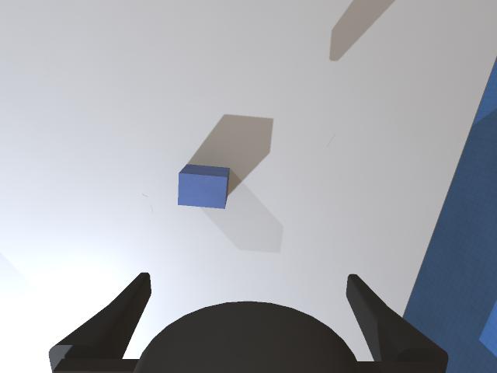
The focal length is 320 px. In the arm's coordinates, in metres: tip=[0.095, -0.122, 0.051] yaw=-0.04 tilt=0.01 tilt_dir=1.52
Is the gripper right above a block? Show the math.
Block: pixel (203, 186)
Spot straight below the gripper: (249, 221)
Error right in the picture ≈ -0.029 m
Error up in the picture ≈ 0.036 m
Picture right, in the arm's axes = (cos(yaw), sin(yaw)) = (cos(-0.04), sin(-0.04)) = (0.999, -0.040)
Picture up, in the arm's axes = (-sin(yaw), cos(yaw)) = (0.040, 0.999)
Move = error right × picture right + error up × picture up = -0.029 × (0.999, -0.040) + 0.036 × (0.040, 0.999) = (-0.028, 0.037) m
Goal = tip + move = (0.095, -0.122) + (-0.028, 0.037) = (0.067, -0.085) m
Distance to move = √((-0.028)² + 0.037²) = 0.046 m
Lined up (within 0.02 m)? 0.046 ≥ 0.02, so no
